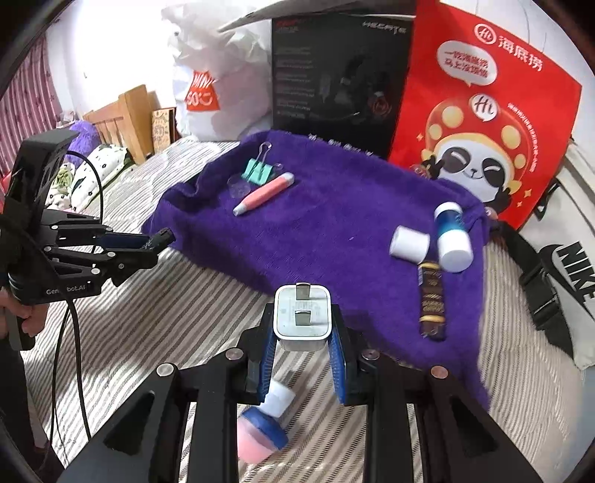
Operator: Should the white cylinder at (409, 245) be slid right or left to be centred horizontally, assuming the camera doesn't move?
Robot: Left.
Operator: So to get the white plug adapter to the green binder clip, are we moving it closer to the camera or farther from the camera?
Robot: Farther.
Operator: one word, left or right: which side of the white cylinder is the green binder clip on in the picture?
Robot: Left.
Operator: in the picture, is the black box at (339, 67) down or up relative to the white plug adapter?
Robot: Up.
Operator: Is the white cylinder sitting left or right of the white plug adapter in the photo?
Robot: Right.
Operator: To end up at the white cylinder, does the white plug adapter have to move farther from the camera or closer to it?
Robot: Farther.
